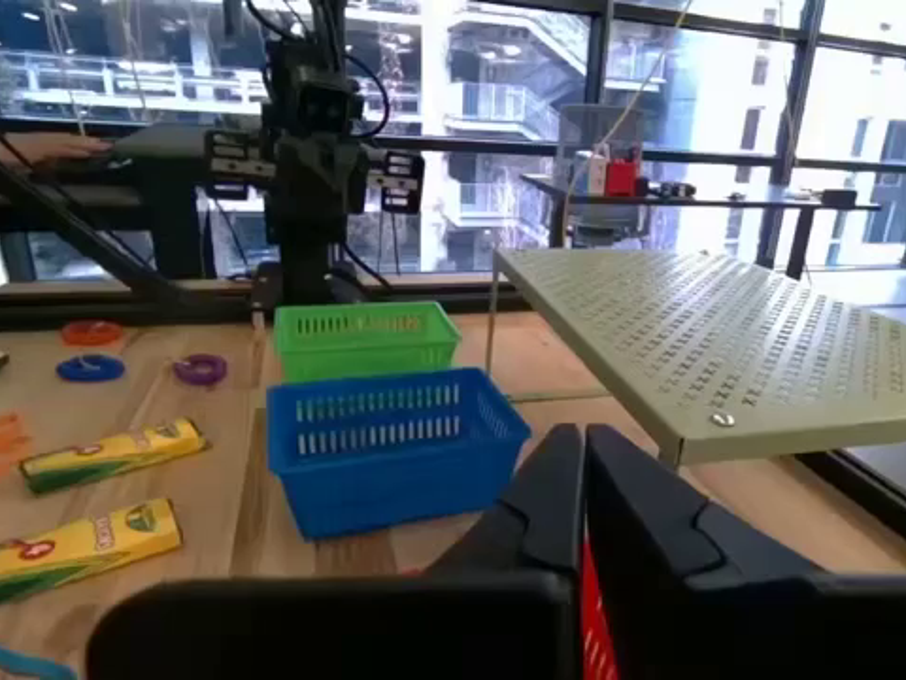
how far in front of the tool tip is the yellow crayon box near (8, 569), along the approach
I need it in centimetres. -> 14.6 centimeters
gripper has to go right for the yellow crayon box near (8, 569)? -> No
How far should the fingers shift up or down, in the wrist frame, to be in line with the yellow crayon box near (8, 569) (centimetres)? -> Down: 15.9 centimeters
